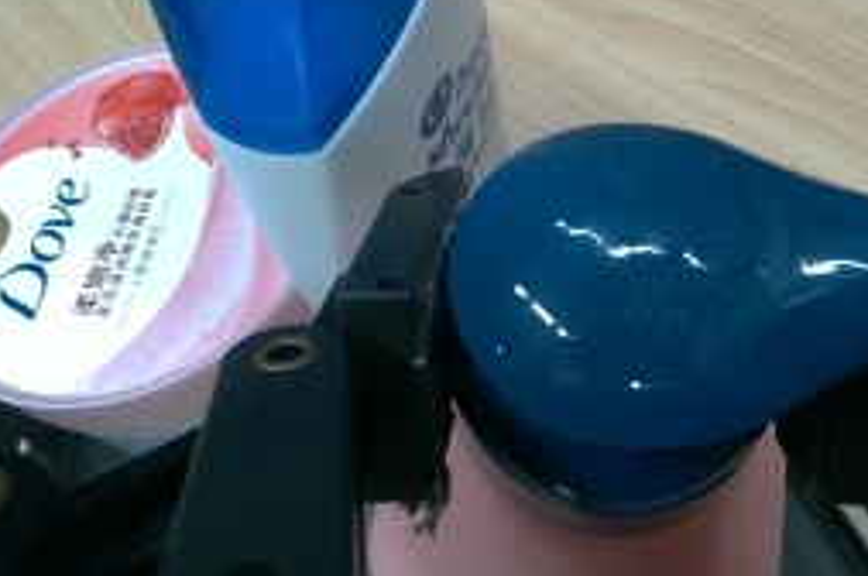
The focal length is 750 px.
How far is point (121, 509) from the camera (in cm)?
6.5
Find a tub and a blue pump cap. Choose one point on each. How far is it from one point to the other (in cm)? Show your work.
Tub: pixel (84, 252), depth ≈ 16.3 cm
Blue pump cap: pixel (660, 286), depth ≈ 6.8 cm
Offset in the image plane ≈ 10.9 cm
Depth offset = 16.3 - 6.8 = 9.5 cm
Total distance = sqrt(offset in the image plane^2 + depth offset^2) = sqrt(10.9^2 + 9.5^2) = 14.5 cm
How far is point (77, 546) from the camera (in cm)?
6.3
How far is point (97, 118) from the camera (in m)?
0.18
